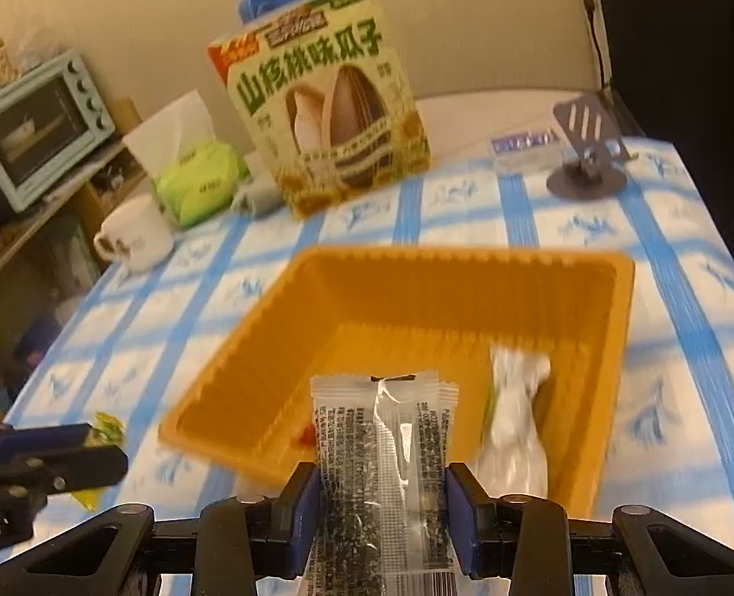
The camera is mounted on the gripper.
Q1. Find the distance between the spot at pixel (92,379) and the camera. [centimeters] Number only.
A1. 55

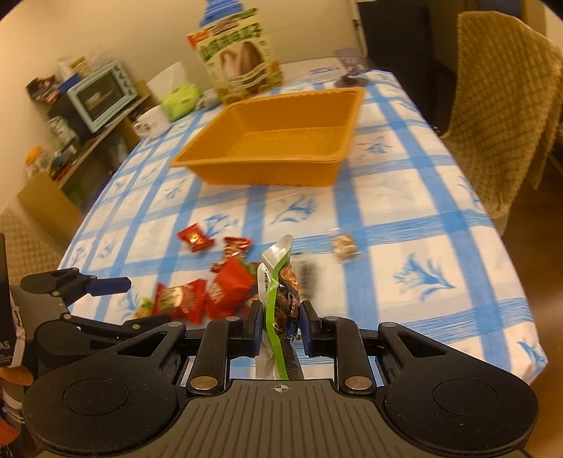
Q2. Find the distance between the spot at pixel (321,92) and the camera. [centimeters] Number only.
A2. 39

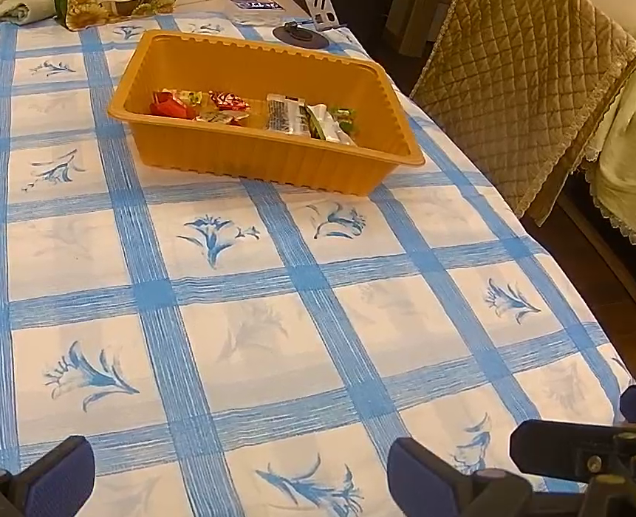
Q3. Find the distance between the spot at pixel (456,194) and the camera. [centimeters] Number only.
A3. 58

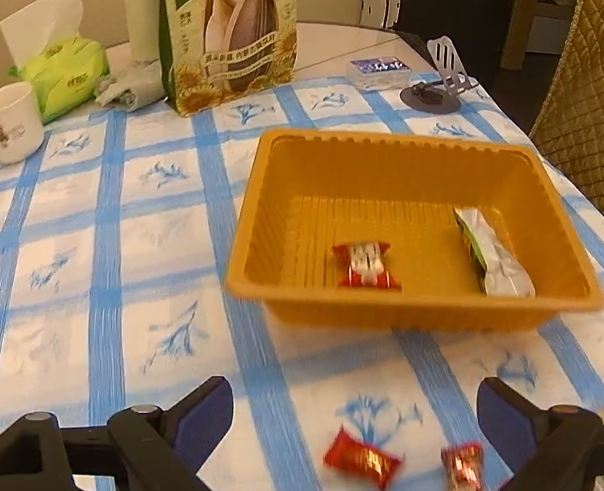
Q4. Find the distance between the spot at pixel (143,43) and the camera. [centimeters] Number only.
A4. 73

